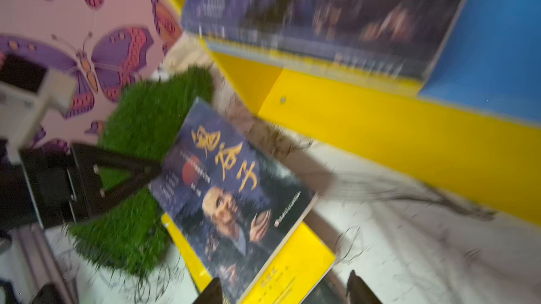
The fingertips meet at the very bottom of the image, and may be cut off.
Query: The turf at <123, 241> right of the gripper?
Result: No.
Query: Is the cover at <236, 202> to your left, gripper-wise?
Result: Yes.
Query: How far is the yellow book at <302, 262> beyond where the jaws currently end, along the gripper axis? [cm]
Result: I'd say 9.1 cm.
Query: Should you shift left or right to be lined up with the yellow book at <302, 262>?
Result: Right, judging by the image.
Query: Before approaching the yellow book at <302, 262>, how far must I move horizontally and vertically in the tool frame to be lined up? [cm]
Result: Go 2.1 cm to the right and 8.9 cm down.
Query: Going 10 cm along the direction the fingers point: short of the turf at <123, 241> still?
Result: Yes.
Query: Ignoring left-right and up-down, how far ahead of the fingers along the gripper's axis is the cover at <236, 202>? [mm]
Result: Close to 145 mm.
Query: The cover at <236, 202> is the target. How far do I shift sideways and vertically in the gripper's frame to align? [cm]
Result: The alignment correction needed for the cover at <236, 202> in the gripper frame is 5.6 cm to the left and 5.4 cm down.
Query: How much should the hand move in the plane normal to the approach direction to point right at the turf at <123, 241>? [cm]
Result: Aligning the claw with the turf at <123, 241> in the gripper frame takes 24.7 cm to the left and 14.5 cm down.
